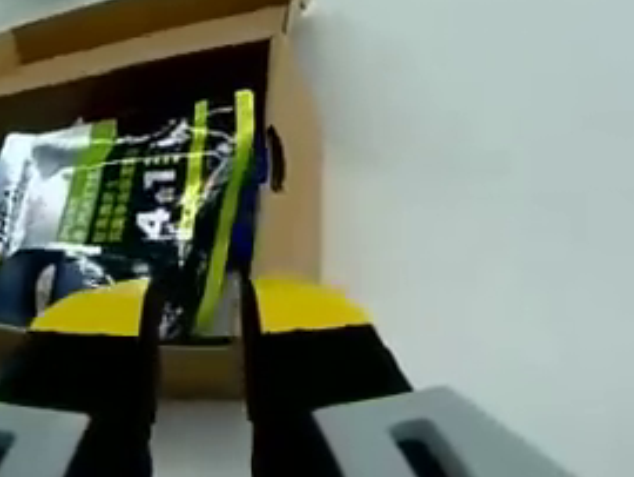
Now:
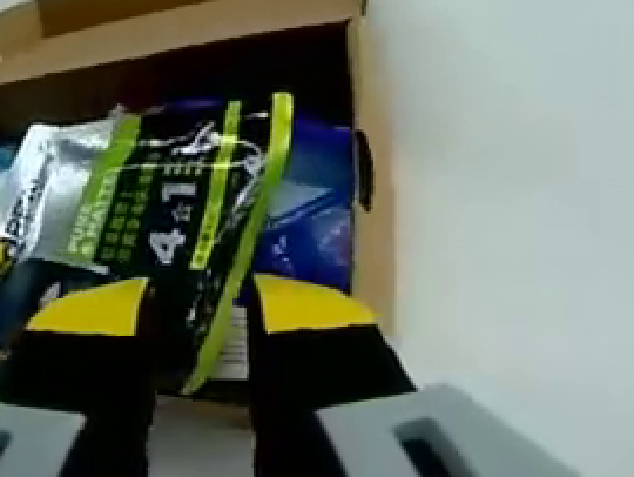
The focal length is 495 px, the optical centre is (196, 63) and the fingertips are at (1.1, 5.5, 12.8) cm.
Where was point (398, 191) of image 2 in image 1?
[327, 194]
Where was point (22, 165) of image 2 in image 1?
[4, 169]
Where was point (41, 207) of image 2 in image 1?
[24, 207]
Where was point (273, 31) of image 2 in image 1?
[215, 48]
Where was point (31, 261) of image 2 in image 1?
[21, 253]
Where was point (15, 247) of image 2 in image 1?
[1, 244]
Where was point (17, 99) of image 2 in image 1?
out of view
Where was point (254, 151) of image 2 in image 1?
[224, 139]
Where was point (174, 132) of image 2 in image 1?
[149, 129]
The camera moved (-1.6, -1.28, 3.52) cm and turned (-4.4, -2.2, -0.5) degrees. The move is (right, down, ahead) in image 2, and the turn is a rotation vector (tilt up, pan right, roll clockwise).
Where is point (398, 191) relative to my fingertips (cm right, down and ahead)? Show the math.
In image 1: (327, 194)
Lens distortion: too large to triangulate
Depth ~ 22.7 cm
Right of the camera ~ 10.0 cm
Down from the camera ~ 6.4 cm
From the fingertips = (right, down, depth) - fingertips = (10.0, 6.4, 22.7) - (1.1, 5.5, 12.8) = (8.9, 0.9, 9.9) cm
Between the fingers? no
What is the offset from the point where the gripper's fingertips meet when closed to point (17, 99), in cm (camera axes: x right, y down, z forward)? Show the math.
In image 1: out of view, so can't triangulate
Depth ~ 29.1 cm
Right of the camera ~ -11.1 cm
Down from the camera ~ 2.2 cm
From the fingertips = (right, down, depth) - fingertips = (-11.1, 2.2, 29.1) - (1.1, 5.5, 12.8) = (-12.2, -3.3, 16.3) cm
Between the fingers? no
